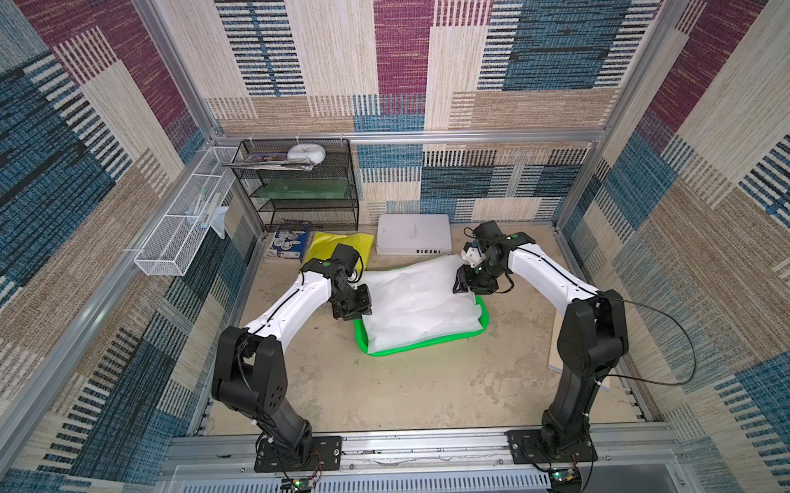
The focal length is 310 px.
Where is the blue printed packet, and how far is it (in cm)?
(290, 244), 113.9 cm
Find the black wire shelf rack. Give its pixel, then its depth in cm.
(304, 184), 108.7 cm
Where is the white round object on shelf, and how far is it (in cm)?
(315, 153), 90.1 cm
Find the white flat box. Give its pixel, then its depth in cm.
(399, 234), 115.4 cm
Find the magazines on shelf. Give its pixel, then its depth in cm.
(272, 160), 94.4 cm
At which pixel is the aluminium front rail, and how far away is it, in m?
(436, 461), 0.739 m
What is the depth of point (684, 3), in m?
0.70
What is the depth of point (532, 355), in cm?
90.7
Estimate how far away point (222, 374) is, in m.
0.46
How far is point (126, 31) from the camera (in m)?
0.67
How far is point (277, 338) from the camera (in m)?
0.47
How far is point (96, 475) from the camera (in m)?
0.58
